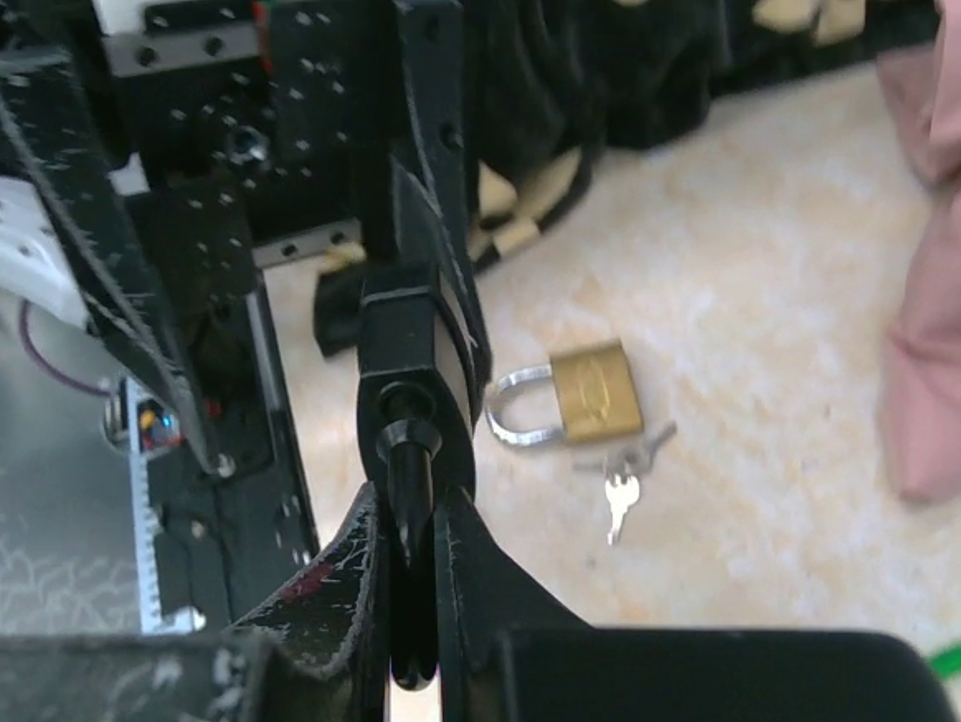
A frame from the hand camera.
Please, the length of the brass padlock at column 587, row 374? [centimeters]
Approx. 10.2 centimeters.

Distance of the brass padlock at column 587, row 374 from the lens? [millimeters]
Approx. 482 millimeters.

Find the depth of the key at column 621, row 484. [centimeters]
Approx. 45.4 centimeters.

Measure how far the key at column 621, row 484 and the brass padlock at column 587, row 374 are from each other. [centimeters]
Approx. 7.8 centimeters.

